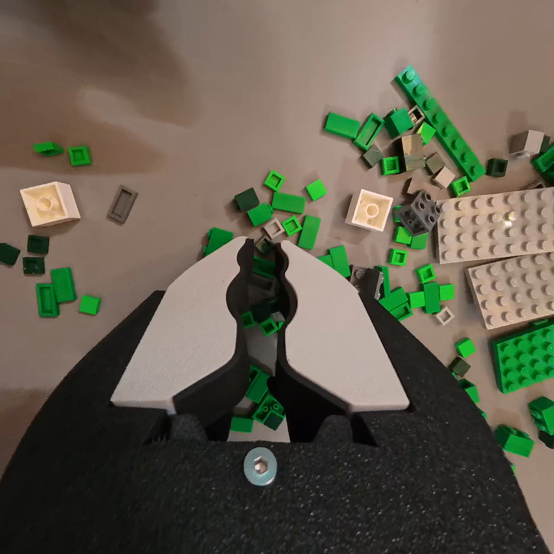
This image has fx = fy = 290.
From the camera's viewpoint, the farther of the spot at pixel [309, 378] and the long green strip at [438, 121] is the long green strip at [438, 121].
The spot at pixel [45, 270] sits 13.4 cm from the camera.
The image puts the spot at pixel [25, 169] at a depth of 12.7 cm.
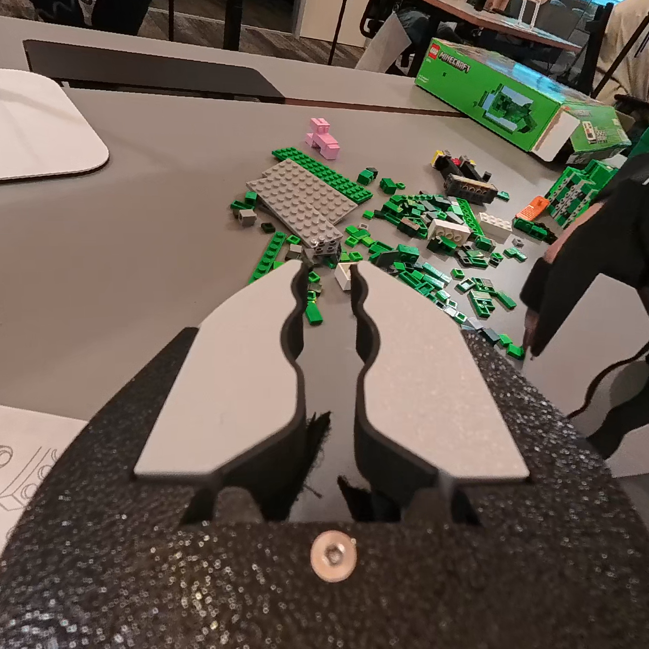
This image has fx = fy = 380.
From the camera's viewpoint, the farther of the spot at pixel [114, 458] and the grey table at [73, 256] is the grey table at [73, 256].
The green lego box at [508, 104] sits 55.6 cm from the camera.
The image puts the long green plate at [322, 173] at a depth of 33.0 cm.
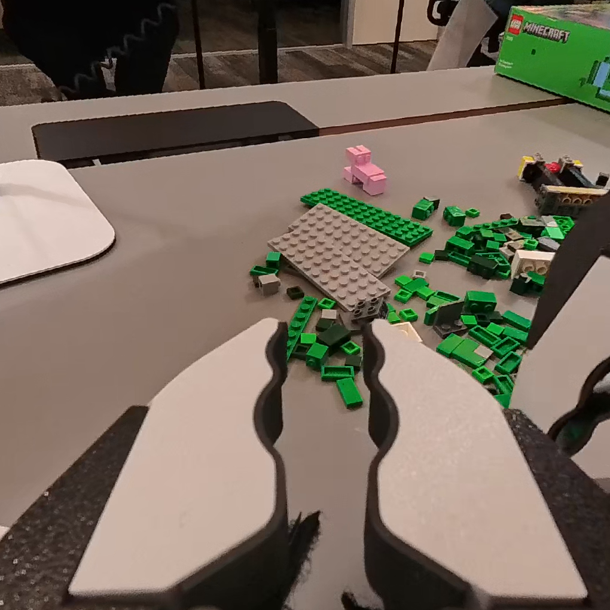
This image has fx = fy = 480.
From the camera's viewpoint, the farther of the worktop at [155, 345] and the spot at pixel [159, 37] is the spot at pixel [159, 37].
The spot at pixel [154, 560] sits 6.3 cm from the camera.
The image puts the spot at pixel [12, 58] at a depth of 341.1 cm.
